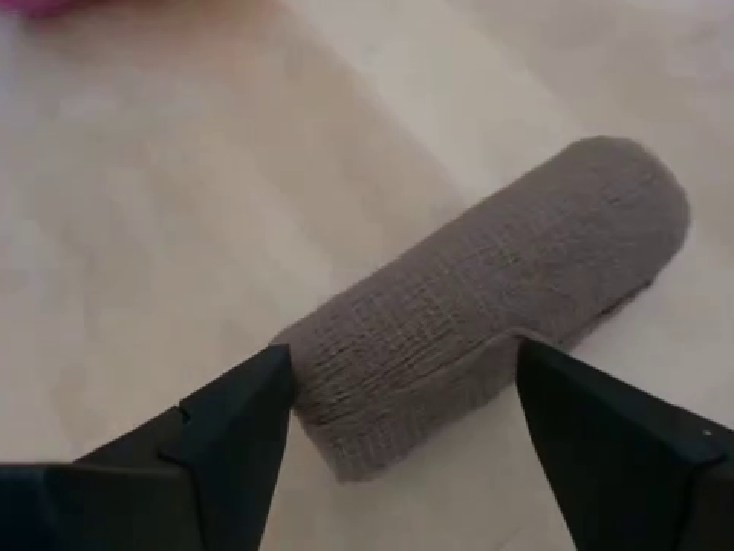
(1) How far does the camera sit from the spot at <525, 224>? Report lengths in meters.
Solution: 0.111 meters
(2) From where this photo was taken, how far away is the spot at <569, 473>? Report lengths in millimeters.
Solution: 85 millimeters
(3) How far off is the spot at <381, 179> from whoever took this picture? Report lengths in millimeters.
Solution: 159 millimeters
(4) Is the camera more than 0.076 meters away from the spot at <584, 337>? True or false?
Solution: true
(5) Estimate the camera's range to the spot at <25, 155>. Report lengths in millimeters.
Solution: 174 millimeters
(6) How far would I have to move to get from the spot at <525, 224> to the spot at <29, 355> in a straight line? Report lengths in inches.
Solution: 5.9 inches
